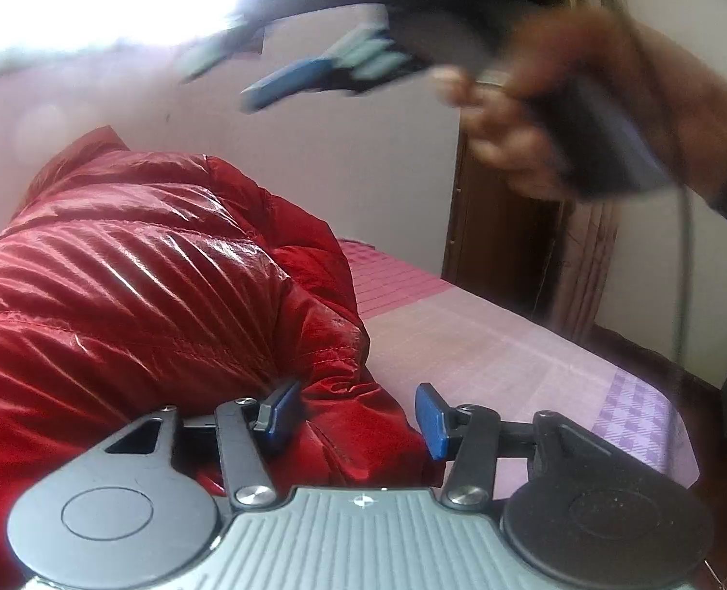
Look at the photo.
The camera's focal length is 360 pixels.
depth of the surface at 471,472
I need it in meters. Roughly 0.068 m from the viewpoint.
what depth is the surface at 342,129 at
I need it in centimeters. Somewhere near 60.5 cm.
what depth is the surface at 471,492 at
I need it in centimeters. Depth: 6.2 cm.
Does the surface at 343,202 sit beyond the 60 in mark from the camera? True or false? false
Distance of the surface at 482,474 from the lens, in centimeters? Approximately 6.7 cm.
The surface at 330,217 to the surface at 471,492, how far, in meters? That's roughly 0.618 m.
